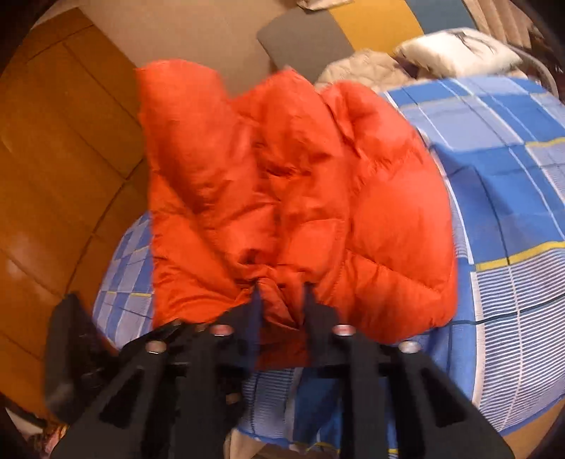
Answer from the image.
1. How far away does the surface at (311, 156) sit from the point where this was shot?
The surface at (311, 156) sits about 14.2 centimetres away.
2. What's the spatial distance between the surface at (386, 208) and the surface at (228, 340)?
Just about 11.4 centimetres.
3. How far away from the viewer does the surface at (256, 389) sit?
Roughly 16.4 centimetres from the viewpoint.
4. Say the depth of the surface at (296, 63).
The camera is 77.5 centimetres from the surface at (296, 63).
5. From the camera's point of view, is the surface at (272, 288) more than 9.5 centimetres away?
Yep
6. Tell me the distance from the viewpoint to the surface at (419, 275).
10.7 centimetres from the camera.
